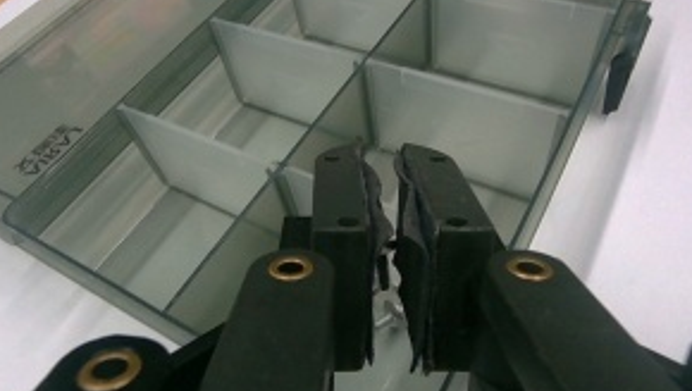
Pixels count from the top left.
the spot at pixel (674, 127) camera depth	18.6 centimeters.
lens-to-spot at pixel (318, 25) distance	23.3 centimeters.
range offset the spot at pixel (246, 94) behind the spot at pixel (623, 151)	3.1 centimeters.
